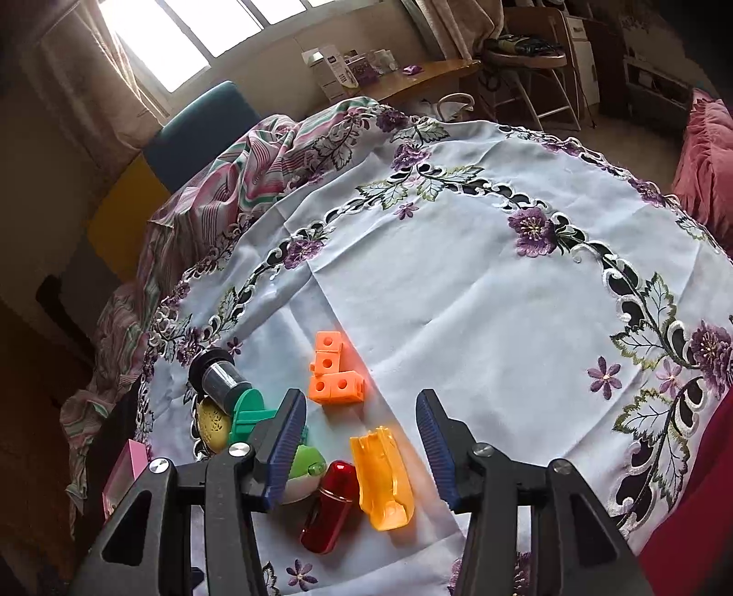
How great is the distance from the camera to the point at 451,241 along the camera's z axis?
254mm

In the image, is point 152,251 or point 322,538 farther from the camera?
point 152,251

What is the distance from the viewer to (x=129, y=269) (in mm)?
737

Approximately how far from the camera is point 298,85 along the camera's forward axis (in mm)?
821

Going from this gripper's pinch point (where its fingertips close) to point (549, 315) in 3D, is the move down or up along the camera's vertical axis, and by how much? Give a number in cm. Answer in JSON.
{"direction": "up", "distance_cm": 4.0}

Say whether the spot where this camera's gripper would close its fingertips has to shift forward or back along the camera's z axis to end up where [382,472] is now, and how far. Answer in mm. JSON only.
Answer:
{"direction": "forward", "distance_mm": 23}

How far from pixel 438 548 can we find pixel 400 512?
38 mm

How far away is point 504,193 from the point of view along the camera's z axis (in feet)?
0.827

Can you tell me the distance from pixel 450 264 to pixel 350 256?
0.115 meters

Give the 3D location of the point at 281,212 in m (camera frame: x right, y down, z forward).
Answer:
(-0.126, -0.171, 0.413)

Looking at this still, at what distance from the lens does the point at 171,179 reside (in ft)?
2.179

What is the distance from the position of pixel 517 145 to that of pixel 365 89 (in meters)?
0.791

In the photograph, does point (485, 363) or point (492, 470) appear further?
point (485, 363)

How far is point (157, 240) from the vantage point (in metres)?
0.584

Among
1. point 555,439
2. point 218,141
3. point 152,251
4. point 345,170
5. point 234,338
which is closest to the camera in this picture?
point 555,439

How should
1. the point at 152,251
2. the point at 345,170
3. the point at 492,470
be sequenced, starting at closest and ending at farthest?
the point at 492,470 < the point at 345,170 < the point at 152,251

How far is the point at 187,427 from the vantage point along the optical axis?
0.291 meters

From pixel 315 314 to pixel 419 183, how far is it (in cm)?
20.9

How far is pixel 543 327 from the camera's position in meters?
0.173

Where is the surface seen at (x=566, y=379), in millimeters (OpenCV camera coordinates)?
(136, 39, 147)

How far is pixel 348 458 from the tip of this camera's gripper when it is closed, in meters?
0.091

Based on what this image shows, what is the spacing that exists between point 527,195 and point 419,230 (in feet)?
0.418

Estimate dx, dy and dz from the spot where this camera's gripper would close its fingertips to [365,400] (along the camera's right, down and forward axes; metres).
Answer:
(0.003, 0.025, 0.082)

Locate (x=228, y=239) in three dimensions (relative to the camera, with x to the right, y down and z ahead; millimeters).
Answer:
(-245, -151, 468)

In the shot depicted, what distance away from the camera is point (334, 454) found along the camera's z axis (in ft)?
0.650

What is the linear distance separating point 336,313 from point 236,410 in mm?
131

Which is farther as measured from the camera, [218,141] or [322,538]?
[218,141]
